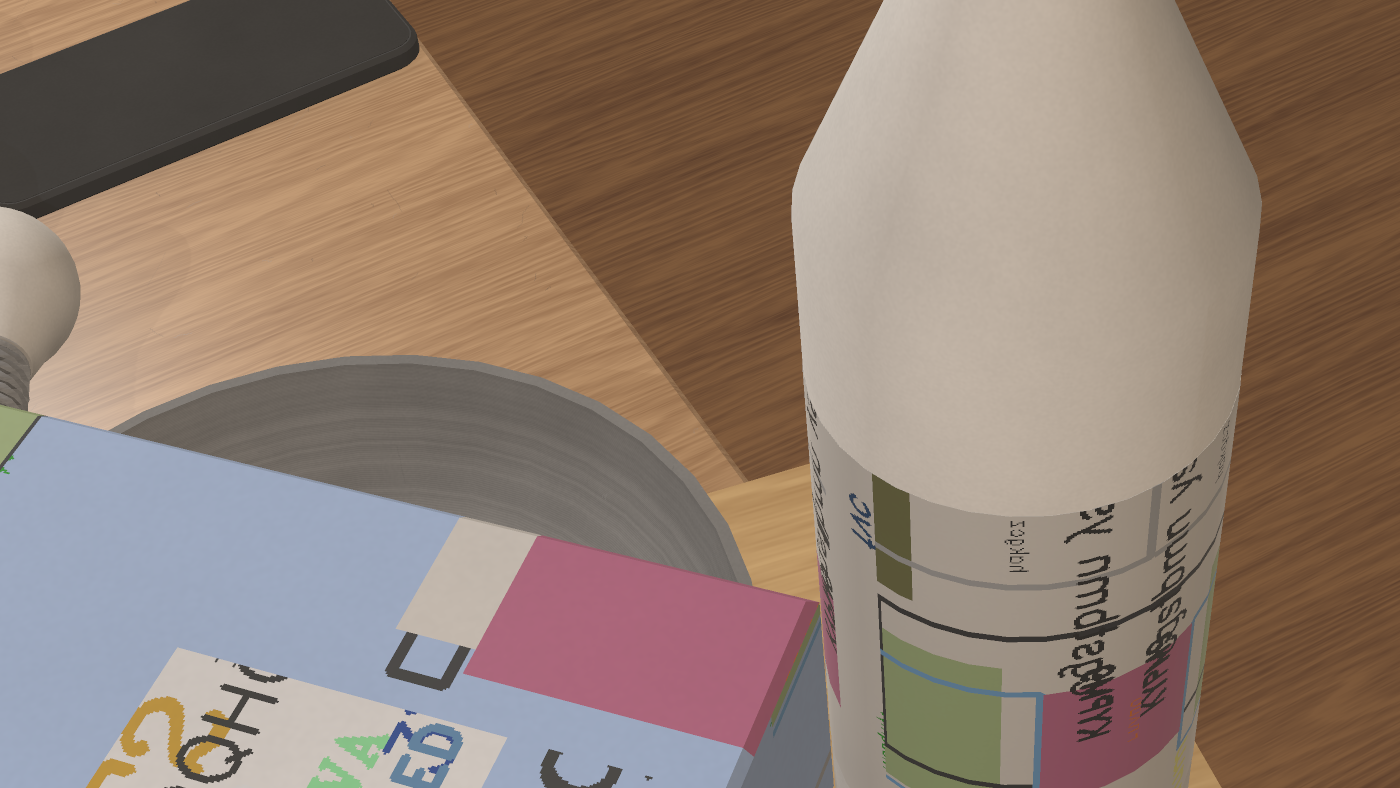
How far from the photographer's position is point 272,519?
0.180 metres

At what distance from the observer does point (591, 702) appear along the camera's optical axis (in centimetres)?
16.4

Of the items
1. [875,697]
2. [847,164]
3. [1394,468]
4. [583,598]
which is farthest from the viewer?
[1394,468]

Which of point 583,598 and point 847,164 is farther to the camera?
point 847,164

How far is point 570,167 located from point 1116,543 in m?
1.642

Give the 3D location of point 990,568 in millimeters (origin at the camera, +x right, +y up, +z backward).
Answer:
(49, -29, -371)

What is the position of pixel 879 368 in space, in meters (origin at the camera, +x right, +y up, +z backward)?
(0.028, 0.004, -0.349)

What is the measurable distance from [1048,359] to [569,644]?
0.179m

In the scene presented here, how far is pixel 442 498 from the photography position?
54.8 cm

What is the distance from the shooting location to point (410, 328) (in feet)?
2.052

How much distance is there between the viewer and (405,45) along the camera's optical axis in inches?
27.76

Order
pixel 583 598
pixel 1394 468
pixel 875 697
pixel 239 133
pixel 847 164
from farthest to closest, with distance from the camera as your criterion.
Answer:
pixel 1394 468, pixel 239 133, pixel 875 697, pixel 847 164, pixel 583 598

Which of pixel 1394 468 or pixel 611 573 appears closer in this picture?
pixel 611 573

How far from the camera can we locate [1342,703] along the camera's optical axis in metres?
1.516

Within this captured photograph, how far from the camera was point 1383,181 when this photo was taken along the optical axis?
6.155ft

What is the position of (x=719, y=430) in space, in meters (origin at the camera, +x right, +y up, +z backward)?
(0.015, -0.029, -1.744)

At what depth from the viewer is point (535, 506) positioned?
54.0cm

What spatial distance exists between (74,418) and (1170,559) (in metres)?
0.345

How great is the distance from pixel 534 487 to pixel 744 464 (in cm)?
118.0

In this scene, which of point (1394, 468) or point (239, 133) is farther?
point (1394, 468)

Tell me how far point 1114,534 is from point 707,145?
64.61 inches

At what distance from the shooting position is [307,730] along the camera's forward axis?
0.165 meters

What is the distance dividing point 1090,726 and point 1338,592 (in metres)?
1.241
